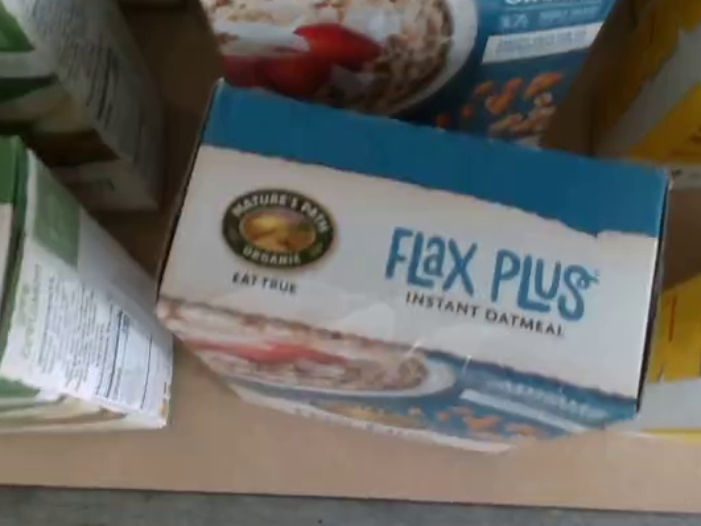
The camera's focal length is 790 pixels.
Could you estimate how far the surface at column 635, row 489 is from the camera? 0.389 meters
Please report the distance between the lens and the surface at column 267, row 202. 0.205 meters
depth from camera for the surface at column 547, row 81 0.293 meters
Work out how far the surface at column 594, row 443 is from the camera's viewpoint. 0.393 meters
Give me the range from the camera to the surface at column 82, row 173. 0.353 meters
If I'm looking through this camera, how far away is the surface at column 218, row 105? 0.214 meters
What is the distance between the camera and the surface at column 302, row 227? 0.203 meters
